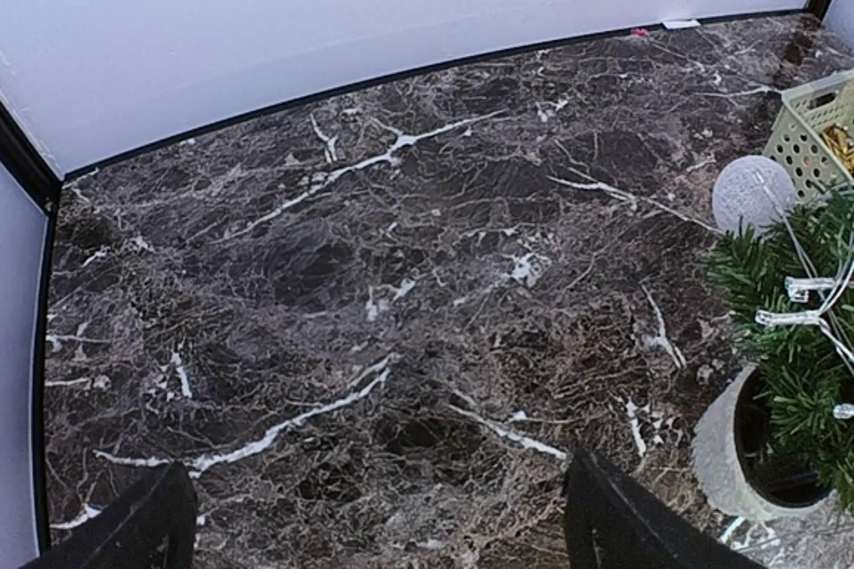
Suppose the white ball were carried across to the other side of the gripper. Would the gripper then be to the left of it, as the camera sees it? no
If this image were rotated a full 360 degrees, on which side of the white ball would the marble be, right or left? left
Was the camera aimed too far left to have the pot at x=751, y=482 centred? yes
